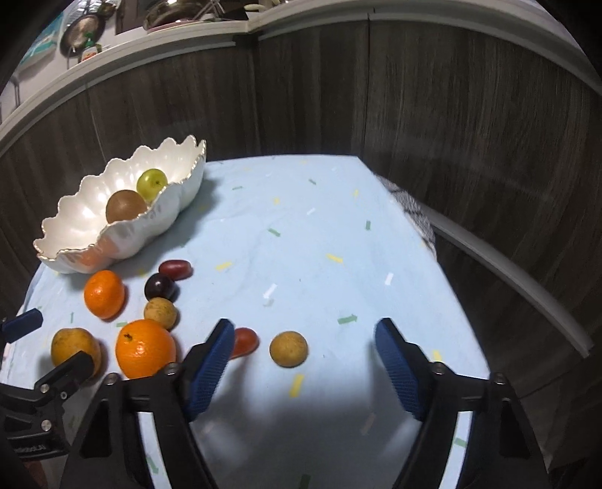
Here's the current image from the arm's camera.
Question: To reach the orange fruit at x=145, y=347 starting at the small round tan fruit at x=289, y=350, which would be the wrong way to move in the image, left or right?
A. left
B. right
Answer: B. right

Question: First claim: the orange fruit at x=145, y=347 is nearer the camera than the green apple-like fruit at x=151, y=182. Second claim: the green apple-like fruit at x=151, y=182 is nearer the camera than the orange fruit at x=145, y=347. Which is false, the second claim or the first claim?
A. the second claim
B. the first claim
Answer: A. the second claim

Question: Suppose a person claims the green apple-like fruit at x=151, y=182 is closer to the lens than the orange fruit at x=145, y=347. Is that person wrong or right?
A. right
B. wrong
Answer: B. wrong

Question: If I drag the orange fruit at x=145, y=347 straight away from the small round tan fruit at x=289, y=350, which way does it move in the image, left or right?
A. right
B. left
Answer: B. left

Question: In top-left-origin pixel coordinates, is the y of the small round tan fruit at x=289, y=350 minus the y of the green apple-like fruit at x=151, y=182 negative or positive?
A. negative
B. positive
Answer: B. positive

